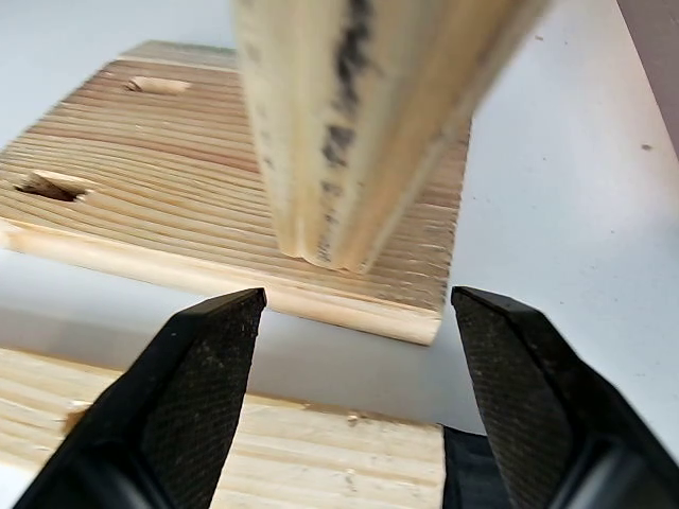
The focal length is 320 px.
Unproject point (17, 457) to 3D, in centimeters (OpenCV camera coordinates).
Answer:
(-10.9, 6.0, 10.3)

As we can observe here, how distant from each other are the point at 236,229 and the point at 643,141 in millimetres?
262

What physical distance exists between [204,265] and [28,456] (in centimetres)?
8.3

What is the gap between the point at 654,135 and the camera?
0.214 metres

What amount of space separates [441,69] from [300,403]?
0.318ft

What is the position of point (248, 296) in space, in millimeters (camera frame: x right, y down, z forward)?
(-28, 6, 89)

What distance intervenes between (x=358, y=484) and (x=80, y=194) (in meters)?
0.176

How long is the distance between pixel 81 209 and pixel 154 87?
0.098 m

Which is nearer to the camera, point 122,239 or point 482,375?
point 482,375

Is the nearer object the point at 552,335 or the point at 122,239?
the point at 552,335

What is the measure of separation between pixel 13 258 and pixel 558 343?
9.35 inches

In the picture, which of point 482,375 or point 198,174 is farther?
point 198,174

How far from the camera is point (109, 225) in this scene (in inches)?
5.55

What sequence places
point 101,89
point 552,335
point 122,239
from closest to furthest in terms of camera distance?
point 552,335, point 122,239, point 101,89

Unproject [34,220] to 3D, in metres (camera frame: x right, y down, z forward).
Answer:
(-0.140, -0.024, 0.142)

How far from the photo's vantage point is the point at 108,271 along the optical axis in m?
0.155

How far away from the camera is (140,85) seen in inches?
7.74

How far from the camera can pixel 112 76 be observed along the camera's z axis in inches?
7.86

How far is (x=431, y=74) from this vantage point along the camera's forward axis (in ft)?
0.197

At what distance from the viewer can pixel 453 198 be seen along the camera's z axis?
0.150 metres

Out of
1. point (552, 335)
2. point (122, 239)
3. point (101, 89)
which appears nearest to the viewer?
point (552, 335)

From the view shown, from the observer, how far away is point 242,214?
143mm

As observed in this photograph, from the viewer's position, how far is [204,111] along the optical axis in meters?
0.184
